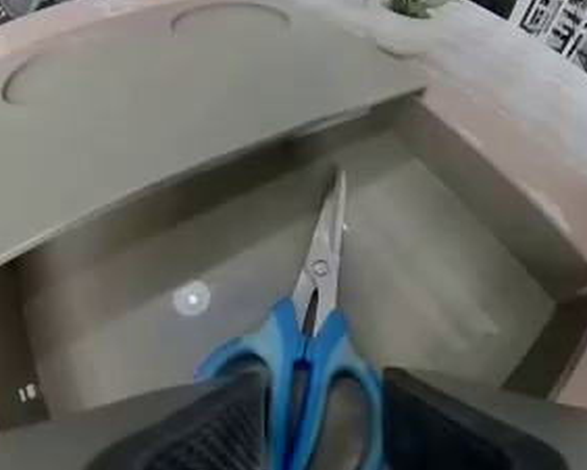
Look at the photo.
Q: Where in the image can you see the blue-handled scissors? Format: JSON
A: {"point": [321, 260]}
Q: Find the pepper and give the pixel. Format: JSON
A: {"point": null}
